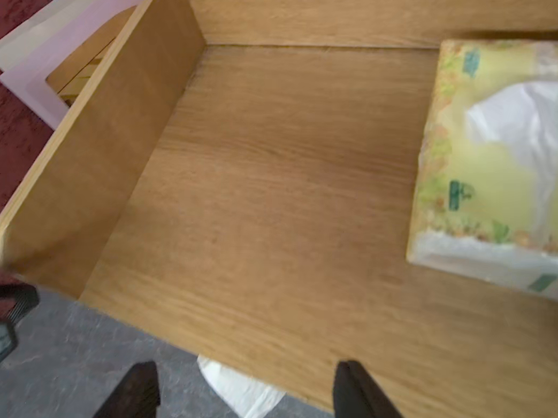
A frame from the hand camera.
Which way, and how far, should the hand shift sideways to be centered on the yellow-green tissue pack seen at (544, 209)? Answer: 0.132 meters right.
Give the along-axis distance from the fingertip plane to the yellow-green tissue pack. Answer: 0.074 meters.
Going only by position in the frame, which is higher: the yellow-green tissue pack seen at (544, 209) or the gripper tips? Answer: The yellow-green tissue pack seen at (544, 209).
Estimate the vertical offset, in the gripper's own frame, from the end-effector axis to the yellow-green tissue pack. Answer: 0.007 meters up.
